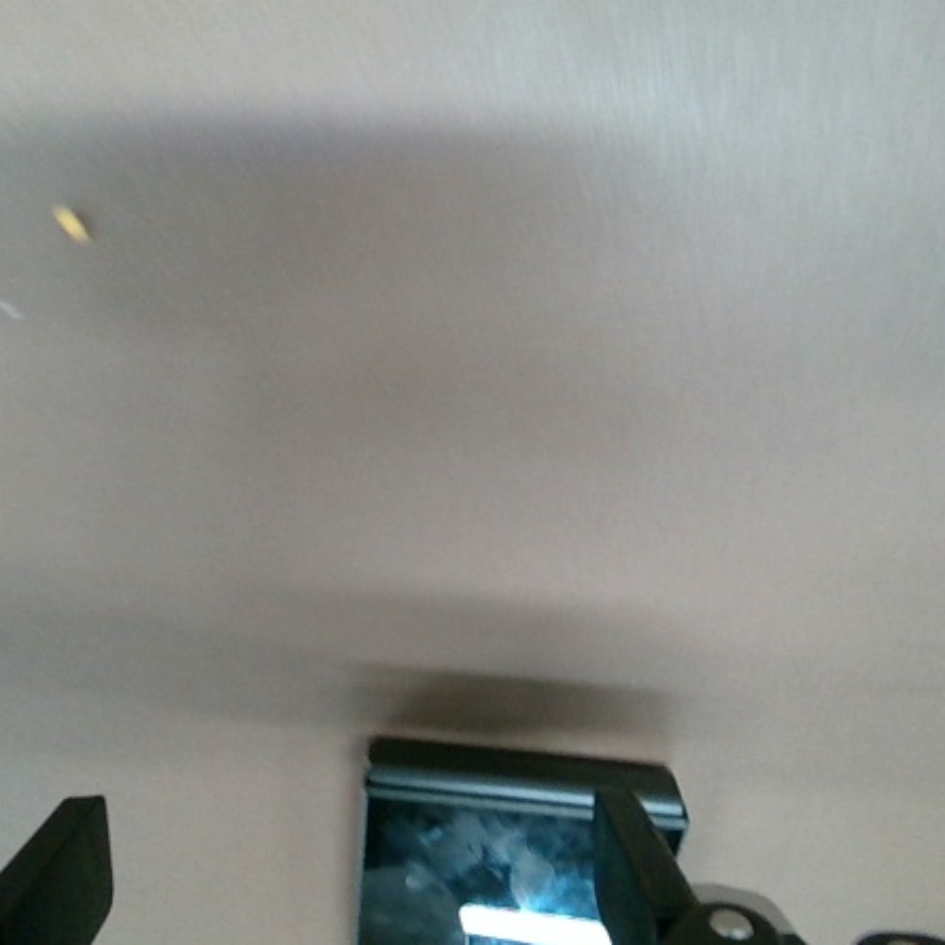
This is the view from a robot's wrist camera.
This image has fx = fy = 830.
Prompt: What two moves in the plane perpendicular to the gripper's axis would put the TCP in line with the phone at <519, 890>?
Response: 3.7 centimetres right, then 3.1 centimetres down

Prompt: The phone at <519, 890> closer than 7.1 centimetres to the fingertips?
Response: yes

